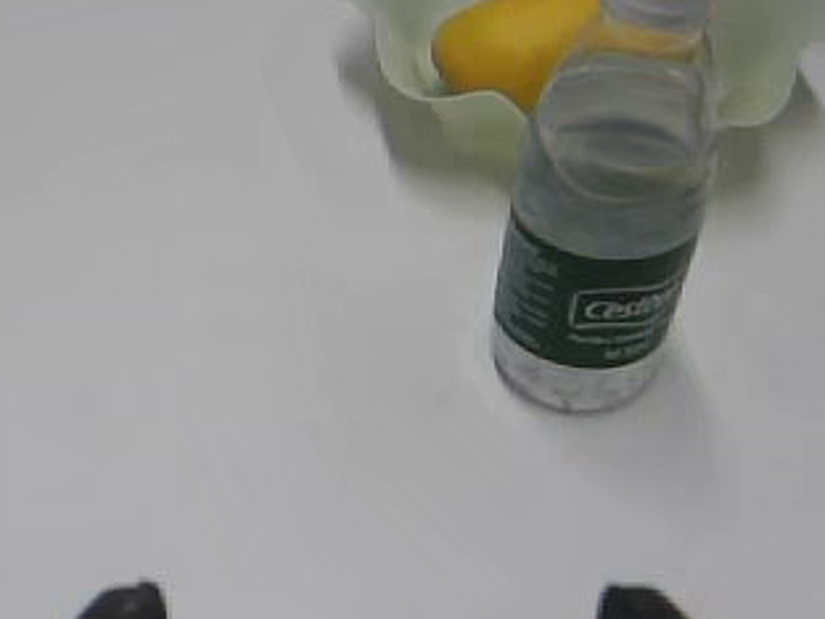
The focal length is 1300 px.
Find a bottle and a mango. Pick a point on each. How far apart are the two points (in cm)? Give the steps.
Bottle: at (614, 178), depth ≈ 37.8 cm
Mango: at (501, 46), depth ≈ 53.0 cm
Gap in the image plane ≈ 7.3 cm
Depth gap = 53.0 - 37.8 = 15.2 cm
Total distance = √(gap in the image plane² + depth gap²) = √(7.3² + 15.2²) = 16.9 cm
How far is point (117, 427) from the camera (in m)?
0.441
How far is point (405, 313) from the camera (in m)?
0.484
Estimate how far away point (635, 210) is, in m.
0.386
